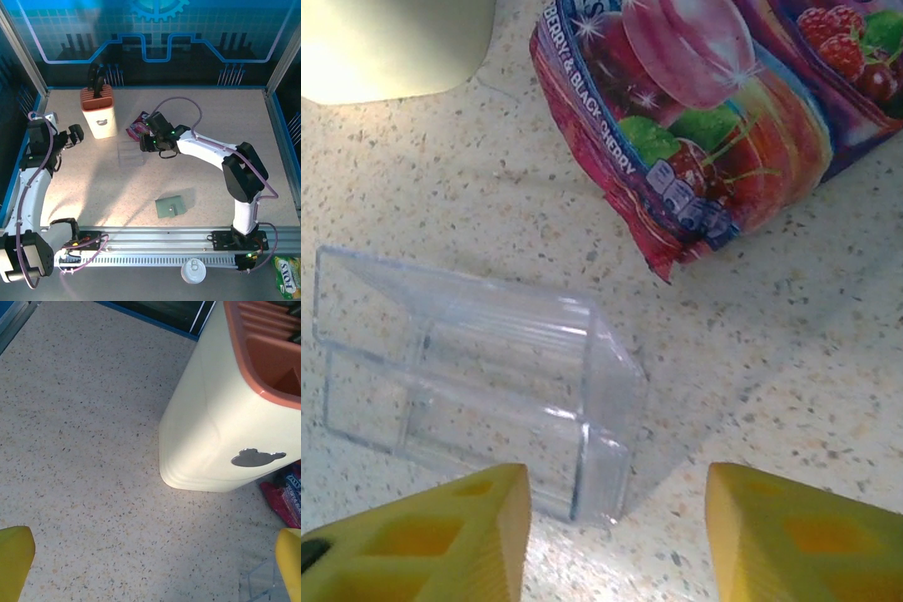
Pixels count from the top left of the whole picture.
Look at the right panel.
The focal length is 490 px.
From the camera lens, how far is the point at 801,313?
16.9 centimetres

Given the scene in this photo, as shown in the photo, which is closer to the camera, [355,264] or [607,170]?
[607,170]

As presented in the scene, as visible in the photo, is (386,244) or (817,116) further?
(386,244)

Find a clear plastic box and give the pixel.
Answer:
[470, 376]

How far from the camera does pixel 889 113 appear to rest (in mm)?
142

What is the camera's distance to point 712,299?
0.591ft

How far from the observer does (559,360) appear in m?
0.20

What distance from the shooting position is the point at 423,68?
0.21m

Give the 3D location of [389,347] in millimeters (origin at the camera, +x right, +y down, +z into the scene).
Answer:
(-99, 22, 229)

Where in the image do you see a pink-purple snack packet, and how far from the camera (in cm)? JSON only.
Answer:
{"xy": [734, 113], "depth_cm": 14.3}

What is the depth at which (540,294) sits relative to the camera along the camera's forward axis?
20.5 cm

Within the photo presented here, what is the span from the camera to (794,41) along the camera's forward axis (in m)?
0.14

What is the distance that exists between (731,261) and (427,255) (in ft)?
0.44

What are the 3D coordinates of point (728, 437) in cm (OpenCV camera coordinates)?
(4.5, 4.9, 17.4)

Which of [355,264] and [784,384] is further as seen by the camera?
[355,264]

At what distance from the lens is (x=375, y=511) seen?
2.81 inches

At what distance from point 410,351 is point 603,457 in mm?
103

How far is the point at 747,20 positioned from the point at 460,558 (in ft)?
0.51

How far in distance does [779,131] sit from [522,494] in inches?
4.71
